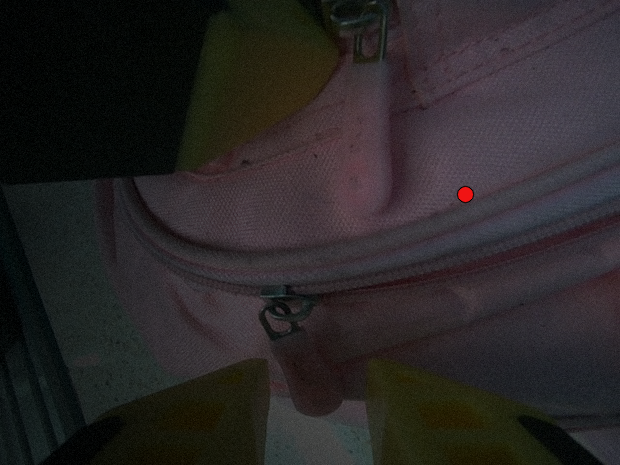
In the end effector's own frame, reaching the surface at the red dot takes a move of 3.0 cm right, 4.6 cm up and 0.5 cm forward.
